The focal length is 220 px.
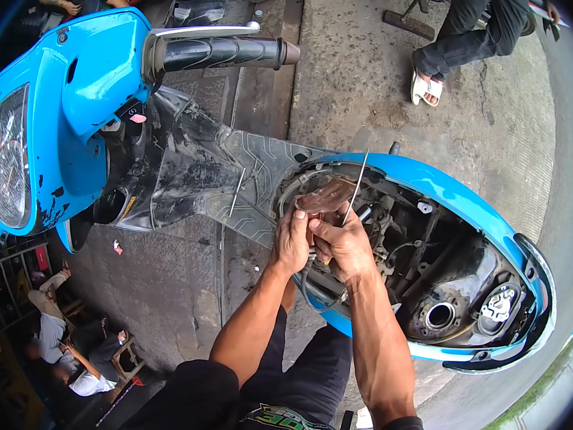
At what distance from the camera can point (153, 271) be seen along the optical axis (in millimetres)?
1222

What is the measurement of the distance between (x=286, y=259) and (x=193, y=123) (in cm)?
51.0

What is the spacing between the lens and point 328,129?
3.151 feet

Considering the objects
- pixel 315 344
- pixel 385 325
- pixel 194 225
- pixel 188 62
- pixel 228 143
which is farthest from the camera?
pixel 194 225

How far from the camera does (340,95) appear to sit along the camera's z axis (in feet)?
3.008

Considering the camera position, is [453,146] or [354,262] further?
[453,146]

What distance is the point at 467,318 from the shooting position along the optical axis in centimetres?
30.9

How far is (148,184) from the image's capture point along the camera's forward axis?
0.453m

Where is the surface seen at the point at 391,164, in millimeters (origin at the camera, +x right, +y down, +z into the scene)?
(219, -104, 414)

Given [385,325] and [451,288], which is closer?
[385,325]

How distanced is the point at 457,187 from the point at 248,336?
0.489 meters

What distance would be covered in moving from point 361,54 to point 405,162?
817 mm

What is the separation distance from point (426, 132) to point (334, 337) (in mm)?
987

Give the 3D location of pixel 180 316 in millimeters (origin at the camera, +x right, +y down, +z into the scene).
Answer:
(-715, 683, 1254)

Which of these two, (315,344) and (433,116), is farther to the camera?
(433,116)

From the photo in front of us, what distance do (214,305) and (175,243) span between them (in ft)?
1.433

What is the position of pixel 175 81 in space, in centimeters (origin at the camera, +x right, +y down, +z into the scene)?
(-62.5, -75.4, 96.3)

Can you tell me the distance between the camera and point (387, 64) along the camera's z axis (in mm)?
831

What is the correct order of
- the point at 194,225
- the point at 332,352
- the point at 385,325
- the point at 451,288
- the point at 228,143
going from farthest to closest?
the point at 194,225, the point at 228,143, the point at 332,352, the point at 451,288, the point at 385,325

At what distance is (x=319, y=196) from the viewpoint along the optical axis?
12.81 inches

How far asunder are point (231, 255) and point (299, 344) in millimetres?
682

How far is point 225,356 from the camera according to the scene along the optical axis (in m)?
0.309

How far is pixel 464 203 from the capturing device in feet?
1.082
